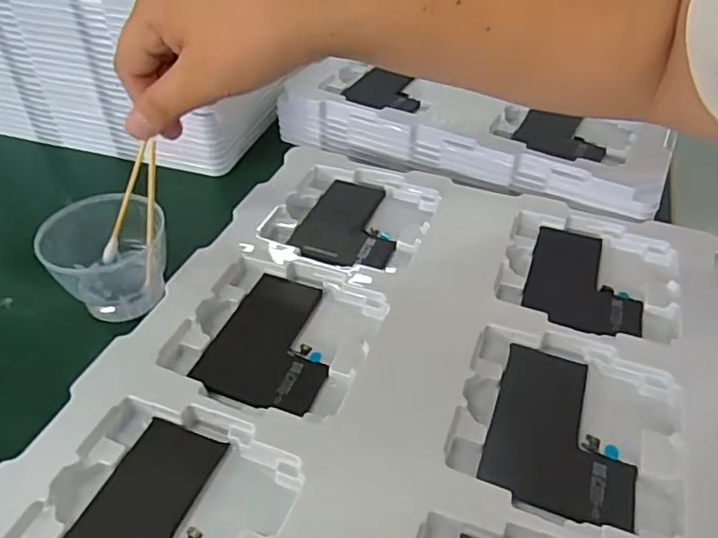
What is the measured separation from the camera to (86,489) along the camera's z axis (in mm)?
237

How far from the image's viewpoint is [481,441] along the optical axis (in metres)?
0.249

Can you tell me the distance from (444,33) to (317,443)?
19.6 cm

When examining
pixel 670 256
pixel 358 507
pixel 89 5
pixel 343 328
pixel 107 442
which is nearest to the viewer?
pixel 358 507

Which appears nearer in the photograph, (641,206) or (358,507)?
(358,507)

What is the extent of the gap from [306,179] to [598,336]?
0.213 m

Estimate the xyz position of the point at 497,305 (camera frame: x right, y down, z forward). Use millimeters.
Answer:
(72, 19, 300)

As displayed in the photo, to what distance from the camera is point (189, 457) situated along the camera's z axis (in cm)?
24.7

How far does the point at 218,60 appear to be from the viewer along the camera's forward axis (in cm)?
26.3

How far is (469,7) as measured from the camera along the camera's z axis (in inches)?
10.49

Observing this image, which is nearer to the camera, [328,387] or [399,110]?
[328,387]

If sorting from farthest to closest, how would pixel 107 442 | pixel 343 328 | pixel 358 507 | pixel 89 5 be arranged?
pixel 89 5, pixel 343 328, pixel 107 442, pixel 358 507

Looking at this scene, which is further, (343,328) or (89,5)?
(89,5)

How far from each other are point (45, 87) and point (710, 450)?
47.2 centimetres

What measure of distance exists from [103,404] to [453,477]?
0.153 m

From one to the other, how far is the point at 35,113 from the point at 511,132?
0.363m

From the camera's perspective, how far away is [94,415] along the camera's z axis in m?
0.252

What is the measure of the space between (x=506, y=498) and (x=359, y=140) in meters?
0.279

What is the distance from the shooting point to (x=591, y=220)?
1.161 feet

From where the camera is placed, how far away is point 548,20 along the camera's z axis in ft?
0.892

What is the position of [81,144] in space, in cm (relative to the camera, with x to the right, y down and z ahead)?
(-21.8, -9.8, 45.2)

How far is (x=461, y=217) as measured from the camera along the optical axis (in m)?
0.351

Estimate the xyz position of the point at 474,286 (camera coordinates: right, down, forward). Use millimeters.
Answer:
(62, 9, 309)
